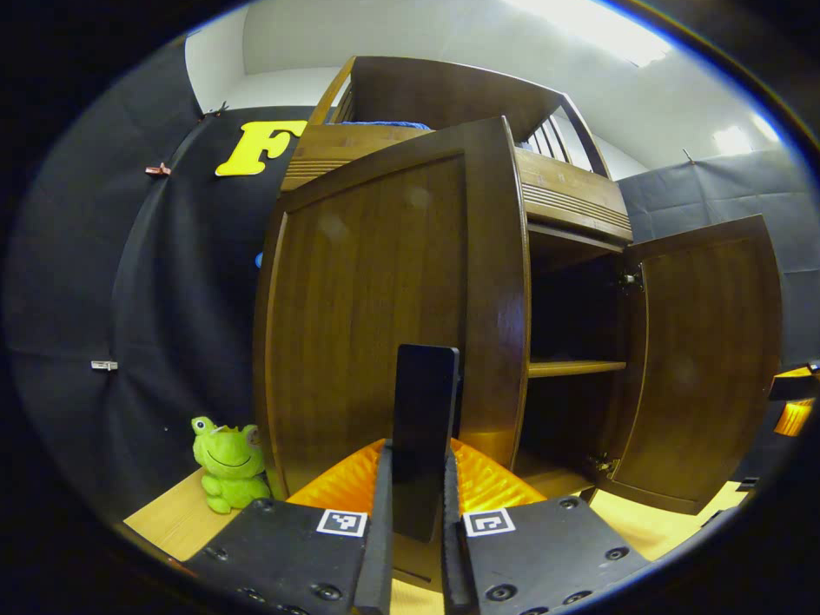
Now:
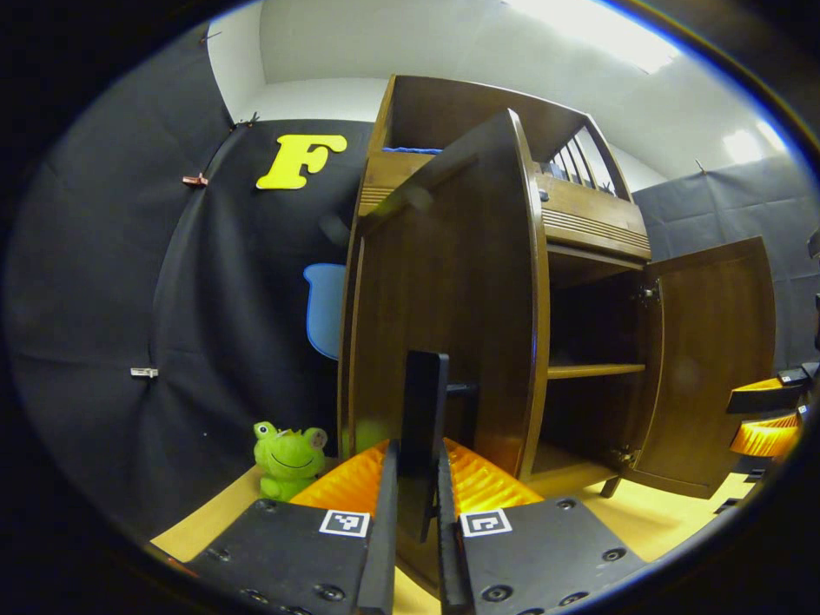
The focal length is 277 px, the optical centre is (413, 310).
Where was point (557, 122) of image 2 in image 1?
[531, 100]
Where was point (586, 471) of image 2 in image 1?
[559, 479]
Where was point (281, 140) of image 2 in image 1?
[245, 127]
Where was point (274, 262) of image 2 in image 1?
[227, 251]
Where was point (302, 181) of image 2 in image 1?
[261, 167]
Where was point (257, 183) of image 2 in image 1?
[216, 171]
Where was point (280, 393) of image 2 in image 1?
[228, 387]
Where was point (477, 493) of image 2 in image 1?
on the gripper
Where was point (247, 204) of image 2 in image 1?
[204, 192]
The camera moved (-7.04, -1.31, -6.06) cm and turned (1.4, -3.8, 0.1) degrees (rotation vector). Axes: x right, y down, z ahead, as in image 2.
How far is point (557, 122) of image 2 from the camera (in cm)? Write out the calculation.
Same point in image 1: (531, 100)
Lens distortion: too large to triangulate
Depth by eye ~ 58.9 cm
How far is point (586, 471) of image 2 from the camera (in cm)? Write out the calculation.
Same point in image 1: (559, 479)
Lens distortion: too large to triangulate
Depth by eye ~ 42.1 cm
